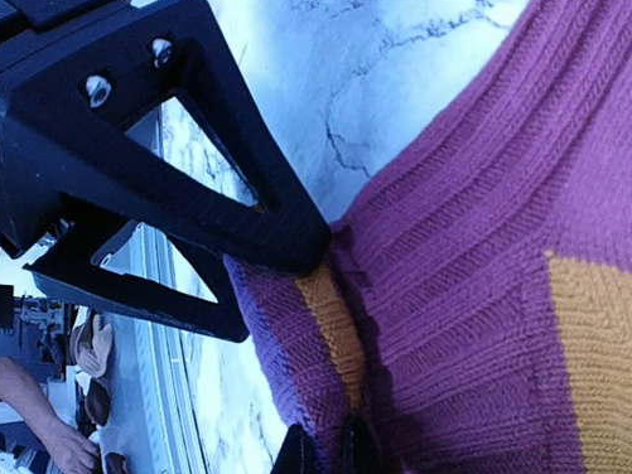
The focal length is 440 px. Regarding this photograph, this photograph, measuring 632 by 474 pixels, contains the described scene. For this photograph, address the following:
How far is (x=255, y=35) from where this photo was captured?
0.629ft

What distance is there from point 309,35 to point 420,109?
7.1 cm

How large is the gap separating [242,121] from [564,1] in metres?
0.078

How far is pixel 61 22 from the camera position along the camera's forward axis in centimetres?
8.3

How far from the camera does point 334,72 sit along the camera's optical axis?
132mm

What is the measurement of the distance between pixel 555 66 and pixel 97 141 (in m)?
0.088

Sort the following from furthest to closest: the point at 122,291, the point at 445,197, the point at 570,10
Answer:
the point at 122,291
the point at 445,197
the point at 570,10

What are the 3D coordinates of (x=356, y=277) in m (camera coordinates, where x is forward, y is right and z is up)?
(0.103, 0.010, -0.010)

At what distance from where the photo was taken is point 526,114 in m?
0.069

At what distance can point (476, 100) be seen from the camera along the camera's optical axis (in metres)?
0.079

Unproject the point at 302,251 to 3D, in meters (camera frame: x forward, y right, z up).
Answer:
(0.104, -0.003, -0.003)

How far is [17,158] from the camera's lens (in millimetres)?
78

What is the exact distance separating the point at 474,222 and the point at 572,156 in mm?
22

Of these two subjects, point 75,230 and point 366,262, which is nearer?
point 366,262

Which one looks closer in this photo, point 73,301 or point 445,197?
point 445,197

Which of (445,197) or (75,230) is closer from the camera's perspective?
(445,197)

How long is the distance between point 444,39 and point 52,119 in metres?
0.089

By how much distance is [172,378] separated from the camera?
253 mm

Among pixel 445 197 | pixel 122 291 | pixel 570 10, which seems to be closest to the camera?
pixel 570 10

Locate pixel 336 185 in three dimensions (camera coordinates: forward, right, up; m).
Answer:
(0.124, 0.006, 0.015)

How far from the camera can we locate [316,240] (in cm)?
10.7

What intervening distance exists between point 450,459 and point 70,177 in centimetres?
9.6

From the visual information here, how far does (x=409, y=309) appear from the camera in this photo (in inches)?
3.49
